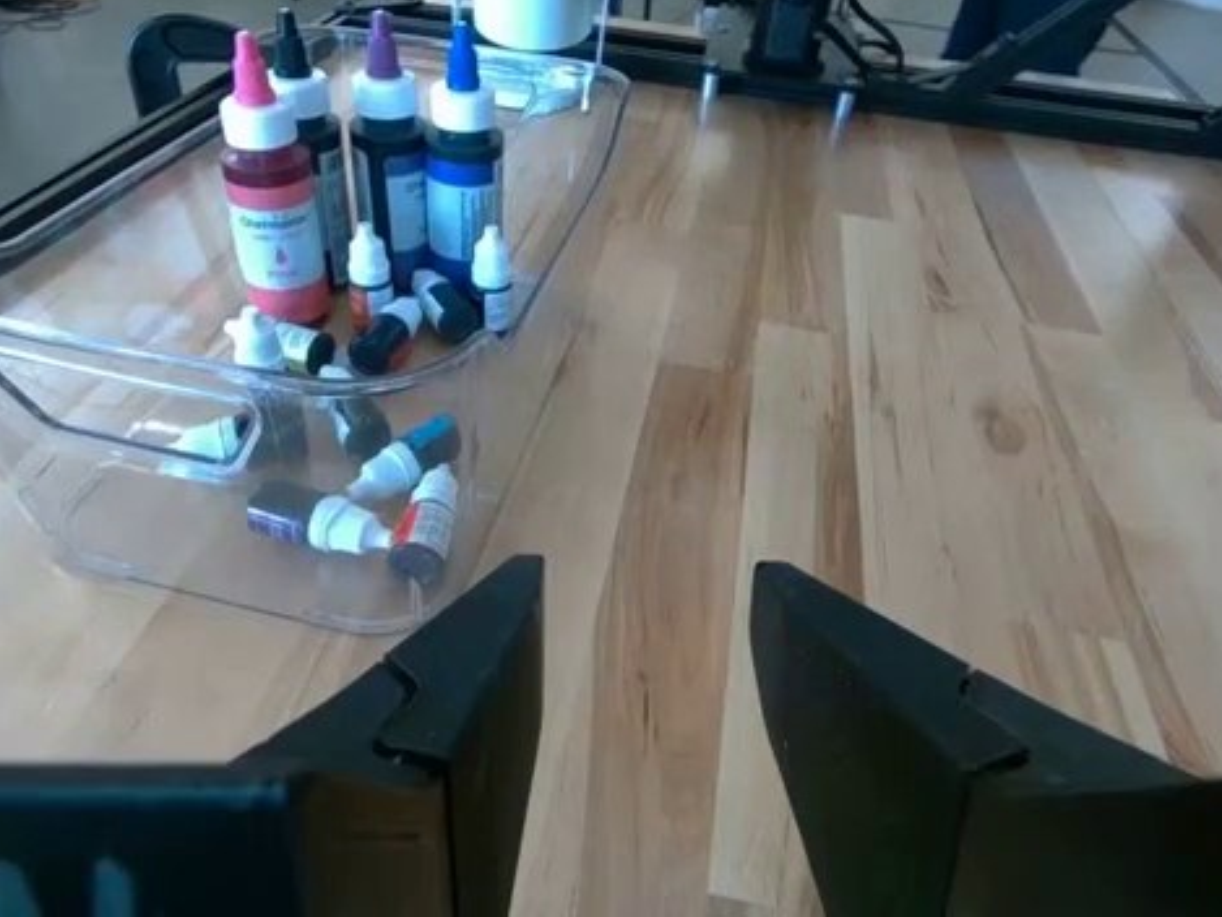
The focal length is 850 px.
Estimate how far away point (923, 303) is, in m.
0.447
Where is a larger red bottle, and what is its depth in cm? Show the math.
Location: (264, 160)
Edges: (245, 31), (291, 322)
Size in the image = sqrt((291 - 245)^2 + (322 - 31)^2) = 295 px
Actual size ≈ 11.6 cm
Distance = focal length * actual size / size in the image = 850 * 11.6 / 295 = 33.4 cm
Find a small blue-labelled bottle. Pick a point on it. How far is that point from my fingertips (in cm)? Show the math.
Where the fingertips would meet: pixel (664, 603), depth ≈ 11.0 cm
Small blue-labelled bottle: pixel (462, 136), depth ≈ 35.6 cm
Forward = object depth - fingertip depth = 35.6 - 11.0 = 24.6 cm
Right of the fingertips ≈ -6.3 cm
Down from the fingertips ≈ -15.4 cm
Distance = sqrt(forward^2 + right^2 + down^2) = sqrt(24.6^2 + (-6.3)^2 + (-15.4)^2) = 29.7 cm
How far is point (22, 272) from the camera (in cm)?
40.9
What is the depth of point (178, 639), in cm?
25.8
